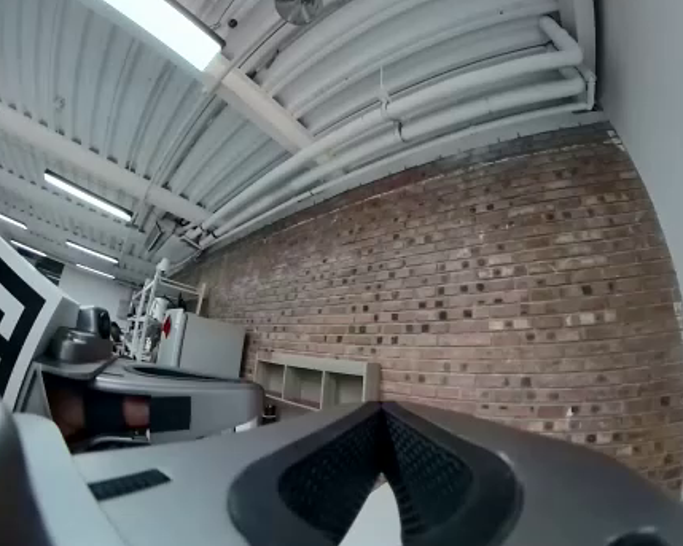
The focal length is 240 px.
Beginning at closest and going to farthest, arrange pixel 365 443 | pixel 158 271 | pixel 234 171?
pixel 365 443, pixel 234 171, pixel 158 271

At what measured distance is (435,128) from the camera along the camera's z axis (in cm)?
110.4

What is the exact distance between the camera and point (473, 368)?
858 millimetres

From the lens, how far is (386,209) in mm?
1463

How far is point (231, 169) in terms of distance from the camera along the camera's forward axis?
2.212 metres

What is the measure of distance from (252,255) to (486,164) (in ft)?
7.012

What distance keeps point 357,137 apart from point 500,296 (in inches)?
44.67

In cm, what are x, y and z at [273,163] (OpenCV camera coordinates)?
(-62.7, -97.9, 208.0)

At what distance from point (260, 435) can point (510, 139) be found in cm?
160.6

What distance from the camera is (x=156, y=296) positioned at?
8.377ft

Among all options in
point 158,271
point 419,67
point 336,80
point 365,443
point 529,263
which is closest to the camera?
point 365,443

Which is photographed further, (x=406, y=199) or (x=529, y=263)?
(x=406, y=199)

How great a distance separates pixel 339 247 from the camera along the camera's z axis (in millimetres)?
1610

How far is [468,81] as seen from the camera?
834mm

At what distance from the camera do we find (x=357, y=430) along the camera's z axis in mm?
84

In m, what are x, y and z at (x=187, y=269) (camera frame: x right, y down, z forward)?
(-2.666, -0.077, 3.921)

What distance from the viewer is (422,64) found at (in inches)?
43.64

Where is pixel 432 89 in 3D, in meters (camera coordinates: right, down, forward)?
(0.396, -0.878, 0.944)

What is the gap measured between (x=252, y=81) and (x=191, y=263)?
130.86 inches

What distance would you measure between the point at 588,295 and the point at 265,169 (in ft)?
8.126

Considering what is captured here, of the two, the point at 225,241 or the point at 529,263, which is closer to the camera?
the point at 529,263

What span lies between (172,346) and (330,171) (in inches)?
62.92

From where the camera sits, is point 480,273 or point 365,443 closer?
point 365,443
